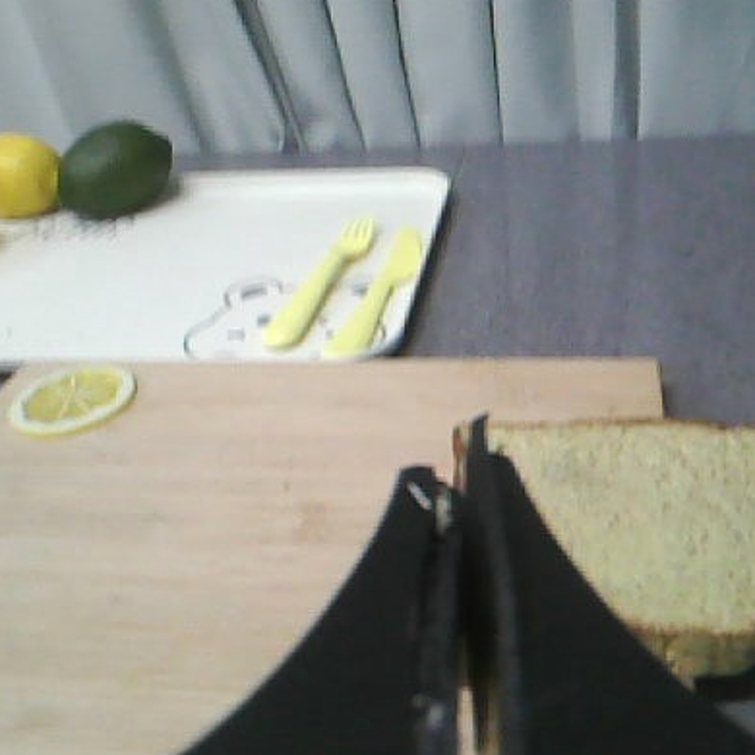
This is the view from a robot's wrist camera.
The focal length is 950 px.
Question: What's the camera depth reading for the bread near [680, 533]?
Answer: Its depth is about 34.0 cm.

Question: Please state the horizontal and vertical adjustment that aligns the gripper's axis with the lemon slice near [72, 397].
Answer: It's 18.7 cm left and 15.2 cm down.

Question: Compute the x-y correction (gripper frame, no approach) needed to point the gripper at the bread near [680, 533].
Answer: The gripper should go 8.1 cm right and 13.5 cm down.

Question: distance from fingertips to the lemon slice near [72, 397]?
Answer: Close to 40.1 cm.

